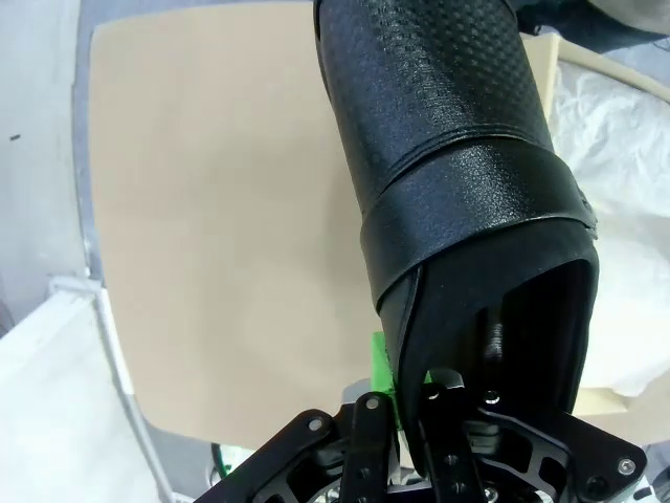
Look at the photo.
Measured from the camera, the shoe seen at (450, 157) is 9.6 cm away.
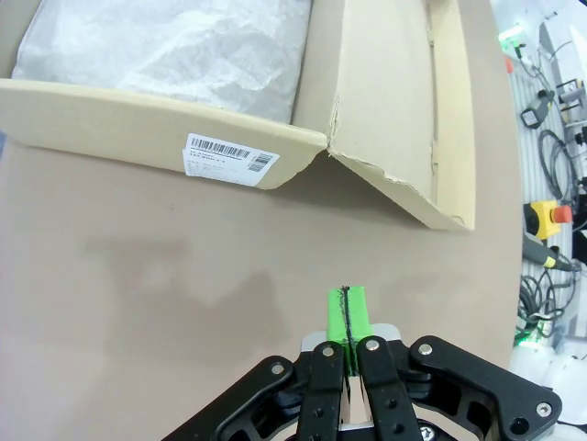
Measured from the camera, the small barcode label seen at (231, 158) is 18.4 cm away.
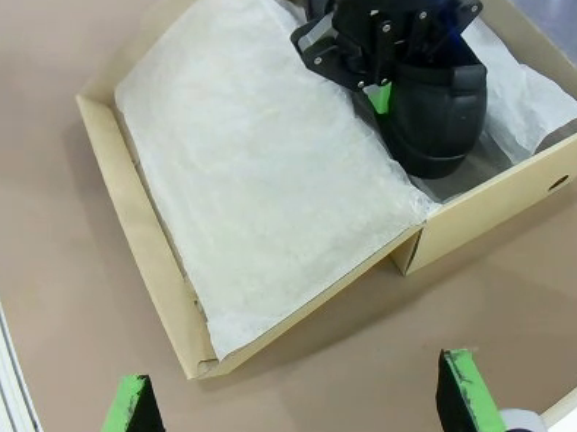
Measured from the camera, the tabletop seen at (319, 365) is 42.8 cm away.
